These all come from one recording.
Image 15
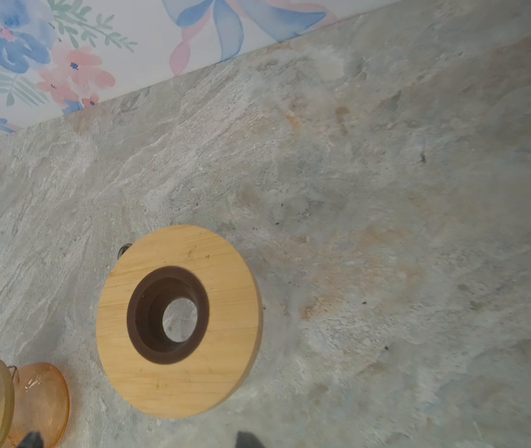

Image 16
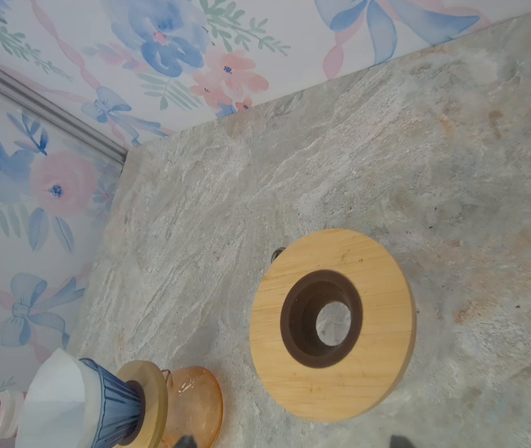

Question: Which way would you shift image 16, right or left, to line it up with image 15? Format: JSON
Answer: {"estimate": "left"}

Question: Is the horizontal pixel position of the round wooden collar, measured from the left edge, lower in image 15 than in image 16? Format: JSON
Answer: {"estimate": "yes"}

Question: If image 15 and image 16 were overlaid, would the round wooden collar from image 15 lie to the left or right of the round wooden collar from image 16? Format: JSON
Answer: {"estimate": "left"}

